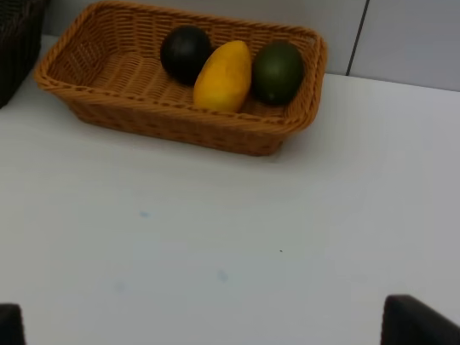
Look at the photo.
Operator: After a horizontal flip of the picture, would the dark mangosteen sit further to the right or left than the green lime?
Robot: right
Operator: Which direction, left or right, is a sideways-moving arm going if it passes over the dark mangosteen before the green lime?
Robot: right
